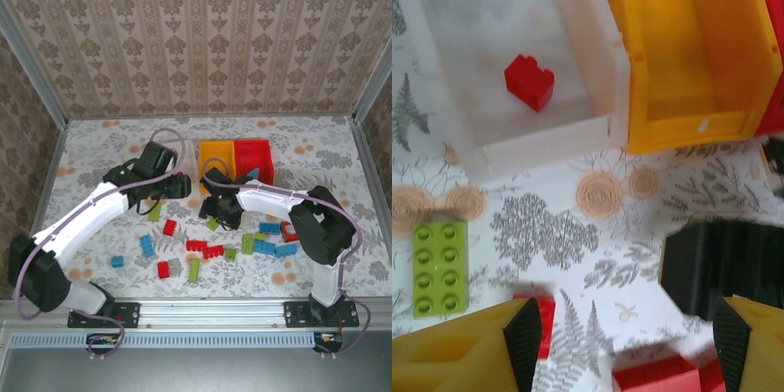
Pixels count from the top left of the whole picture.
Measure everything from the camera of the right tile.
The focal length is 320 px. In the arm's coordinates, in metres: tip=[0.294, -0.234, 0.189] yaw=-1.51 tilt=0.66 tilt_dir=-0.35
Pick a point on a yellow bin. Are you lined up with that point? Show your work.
Yellow bin: pixel (700, 122)
Spot straight below the gripper: (562, 269)
Error right in the picture ≈ 0.104 m
Error up in the picture ≈ 0.116 m
Picture right, in the arm's axes = (cos(yaw), sin(yaw)) = (cos(-1.51), sin(-1.51)) = (0.061, -0.998)
Picture up, in the arm's axes = (-sin(yaw), cos(yaw)) = (0.998, 0.061)
Move = error right * picture right + error up * picture up = 0.104 * (0.061, -0.998) + 0.116 * (0.998, 0.061) = (0.122, -0.097) m
Goal = tip + move = (0.294, -0.234) + (0.122, -0.097) = (0.416, -0.331) m
Length of the move = sqrt(0.122^2 + (-0.097)^2) = 0.156 m
Lined up (within 0.02 m)? 0.156 >= 0.02, so no
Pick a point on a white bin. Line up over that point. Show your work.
White bin: pixel (594, 130)
Spot straight below the gripper: (562, 269)
Error right in the picture ≈ 0.017 m
Error up in the picture ≈ 0.102 m
Picture right, in the arm's axes = (cos(yaw), sin(yaw)) = (cos(-1.51), sin(-1.51)) = (0.061, -0.998)
Picture up, in the arm's axes = (-sin(yaw), cos(yaw)) = (0.998, 0.061)
Move = error right * picture right + error up * picture up = 0.017 * (0.061, -0.998) + 0.102 * (0.998, 0.061) = (0.103, -0.011) m
Goal = tip + move = (0.294, -0.234) + (0.103, -0.011) = (0.397, -0.245) m
Length of the move = sqrt(0.103^2 + (-0.011)^2) = 0.104 m
Lined up already (within 0.02 m)? 0.104 >= 0.02, so no
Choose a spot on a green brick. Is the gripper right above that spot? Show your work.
Green brick: pixel (440, 265)
Spot straight below the gripper: (562, 269)
Error right in the picture ≈ -0.086 m
Error up in the picture ≈ 0.006 m
Picture right, in the arm's axes = (cos(yaw), sin(yaw)) = (cos(-1.51), sin(-1.51)) = (0.061, -0.998)
Picture up, in the arm's axes = (-sin(yaw), cos(yaw)) = (0.998, 0.061)
Move = error right * picture right + error up * picture up = -0.086 * (0.061, -0.998) + 0.006 * (0.998, 0.061) = (0.001, 0.086) m
Goal = tip + move = (0.294, -0.234) + (0.001, 0.086) = (0.295, -0.148) m
Length of the move = sqrt(0.001^2 + 0.086^2) = 0.086 m
Lined up (within 0.02 m)? 0.086 >= 0.02, so no
